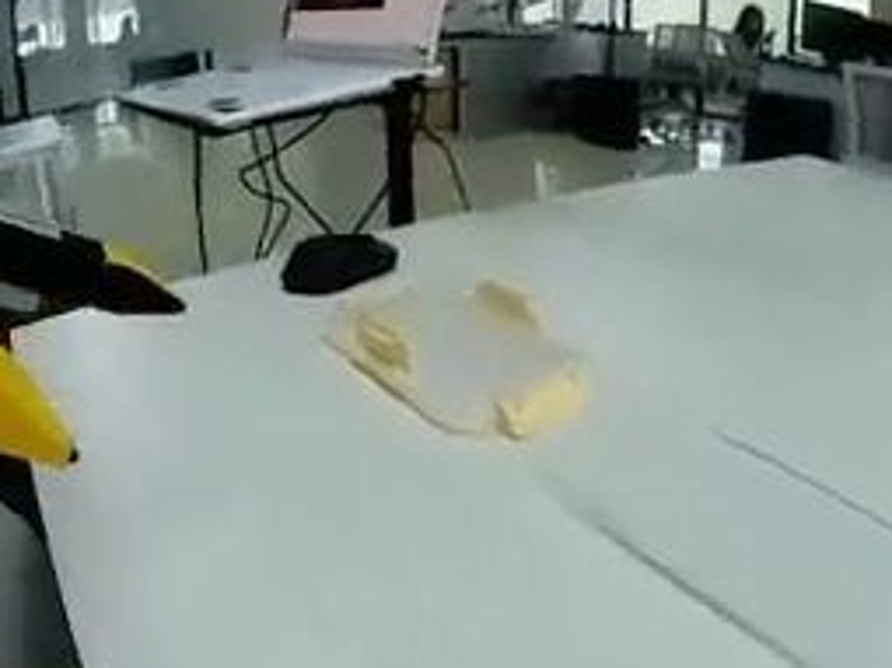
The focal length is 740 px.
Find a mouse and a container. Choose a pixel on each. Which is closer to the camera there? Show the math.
Mouse: pixel (341, 264), depth ≈ 58.4 cm
Container: pixel (470, 354), depth ≈ 47.4 cm
Comparison: 47.4 < 58.4
Closer: container
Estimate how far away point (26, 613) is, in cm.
26.9
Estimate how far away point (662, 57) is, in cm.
512.9
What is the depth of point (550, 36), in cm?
500.0
